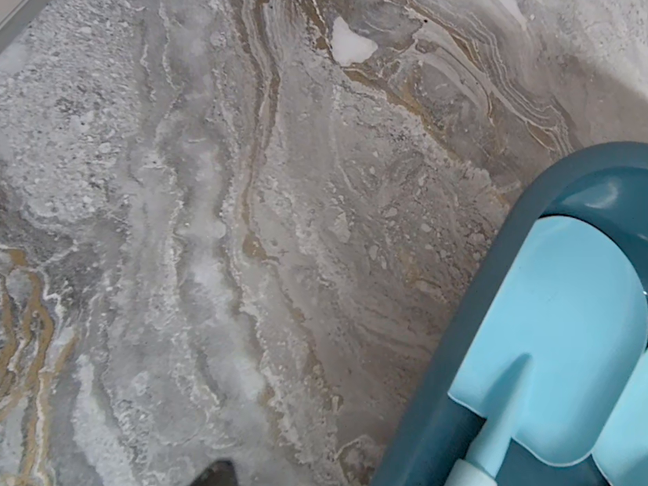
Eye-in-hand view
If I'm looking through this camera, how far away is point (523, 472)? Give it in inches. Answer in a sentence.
The distance from the camera to point (523, 472) is 8.1 inches.
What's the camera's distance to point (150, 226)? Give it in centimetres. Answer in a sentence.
From the viewpoint of this photo, point (150, 226) is 22.1 centimetres away.
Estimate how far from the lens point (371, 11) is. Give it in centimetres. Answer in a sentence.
Along the camera's viewing axis, point (371, 11) is 22.9 centimetres out.
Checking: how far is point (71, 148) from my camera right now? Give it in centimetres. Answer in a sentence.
Point (71, 148) has a depth from the camera of 22.5 centimetres.
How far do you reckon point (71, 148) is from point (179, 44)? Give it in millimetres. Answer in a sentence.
Between point (71, 148) and point (179, 44), the distance is 53 millimetres.
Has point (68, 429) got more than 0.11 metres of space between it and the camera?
yes
